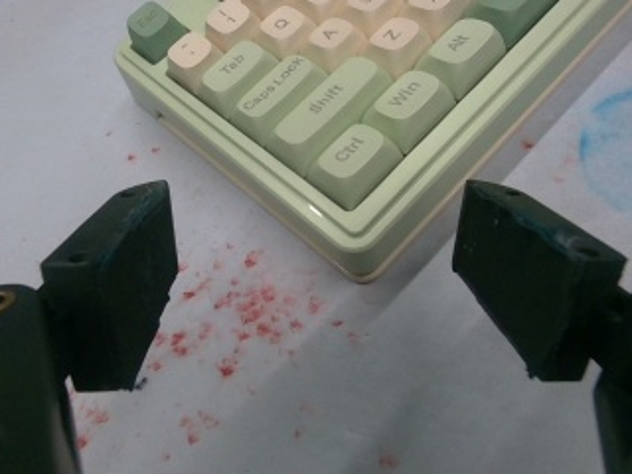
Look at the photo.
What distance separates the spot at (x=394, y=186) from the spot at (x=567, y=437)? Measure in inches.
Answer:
2.9 in
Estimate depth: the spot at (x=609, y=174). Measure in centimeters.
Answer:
12.8 cm
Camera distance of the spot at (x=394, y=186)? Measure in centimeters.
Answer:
11.8 cm
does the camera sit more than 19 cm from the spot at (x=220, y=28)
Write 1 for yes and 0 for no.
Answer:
0
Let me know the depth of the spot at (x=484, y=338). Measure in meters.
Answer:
0.116 m
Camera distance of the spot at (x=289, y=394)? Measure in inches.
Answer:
4.8 in
